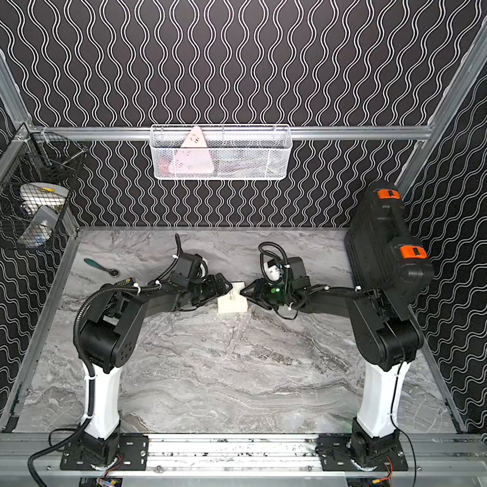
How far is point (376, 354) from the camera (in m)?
0.536
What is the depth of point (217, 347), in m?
0.931
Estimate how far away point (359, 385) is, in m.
0.865
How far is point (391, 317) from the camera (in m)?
0.590
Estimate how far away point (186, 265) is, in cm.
81.3
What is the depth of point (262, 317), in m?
0.994
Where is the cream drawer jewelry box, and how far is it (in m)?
(234, 302), 0.994 m
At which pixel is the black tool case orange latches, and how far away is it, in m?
(387, 262), 0.839 m
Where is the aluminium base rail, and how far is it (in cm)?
(1, 455), 77.2 cm
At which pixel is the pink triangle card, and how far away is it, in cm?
(195, 157), 87.8 cm
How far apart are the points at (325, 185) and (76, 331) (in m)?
0.954
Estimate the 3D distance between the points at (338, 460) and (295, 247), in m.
0.677
